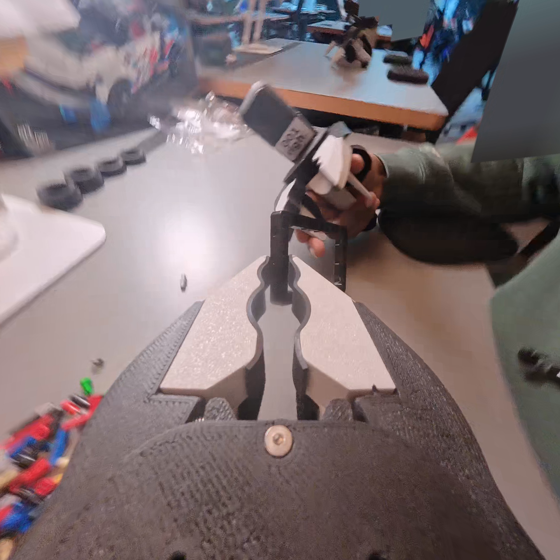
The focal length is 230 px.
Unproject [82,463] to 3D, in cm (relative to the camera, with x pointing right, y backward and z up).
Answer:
(-4.2, -5.0, -3.9)

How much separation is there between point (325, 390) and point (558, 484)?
9.22 inches

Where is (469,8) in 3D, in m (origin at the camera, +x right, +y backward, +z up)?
(2.764, -3.434, 3.971)

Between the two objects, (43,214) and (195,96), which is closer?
(43,214)

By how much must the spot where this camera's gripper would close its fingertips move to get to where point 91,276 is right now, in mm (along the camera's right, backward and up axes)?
(-200, -97, -11)

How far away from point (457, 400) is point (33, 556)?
256 millimetres

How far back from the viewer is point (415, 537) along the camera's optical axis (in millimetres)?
38

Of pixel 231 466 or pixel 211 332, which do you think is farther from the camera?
pixel 211 332

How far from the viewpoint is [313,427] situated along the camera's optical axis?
0.052 meters

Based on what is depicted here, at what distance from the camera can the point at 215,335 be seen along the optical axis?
0.080m

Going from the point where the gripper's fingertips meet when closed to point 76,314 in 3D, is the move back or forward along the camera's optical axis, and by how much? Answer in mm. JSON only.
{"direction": "forward", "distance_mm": 67}

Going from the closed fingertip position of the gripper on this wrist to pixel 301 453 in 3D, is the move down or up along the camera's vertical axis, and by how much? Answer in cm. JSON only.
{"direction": "down", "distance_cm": 5.0}

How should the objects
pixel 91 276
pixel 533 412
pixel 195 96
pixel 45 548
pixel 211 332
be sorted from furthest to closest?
1. pixel 195 96
2. pixel 91 276
3. pixel 533 412
4. pixel 211 332
5. pixel 45 548

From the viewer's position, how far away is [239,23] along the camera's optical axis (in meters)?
0.984

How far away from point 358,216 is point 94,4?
0.528 m

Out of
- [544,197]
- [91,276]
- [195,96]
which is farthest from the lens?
[195,96]

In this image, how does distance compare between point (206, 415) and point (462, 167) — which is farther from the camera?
point (462, 167)

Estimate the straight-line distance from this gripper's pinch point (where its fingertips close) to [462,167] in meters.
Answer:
0.306

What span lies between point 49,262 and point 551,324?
0.474m

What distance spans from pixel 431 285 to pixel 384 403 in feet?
0.887

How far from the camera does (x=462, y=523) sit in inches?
1.57

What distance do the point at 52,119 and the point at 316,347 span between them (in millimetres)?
574

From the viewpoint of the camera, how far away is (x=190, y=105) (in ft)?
1.655

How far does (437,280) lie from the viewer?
0.288 meters

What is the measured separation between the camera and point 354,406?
0.062m

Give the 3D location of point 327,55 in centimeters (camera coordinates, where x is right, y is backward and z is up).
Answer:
(20.5, -101.4, 97.0)

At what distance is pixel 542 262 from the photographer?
220 millimetres
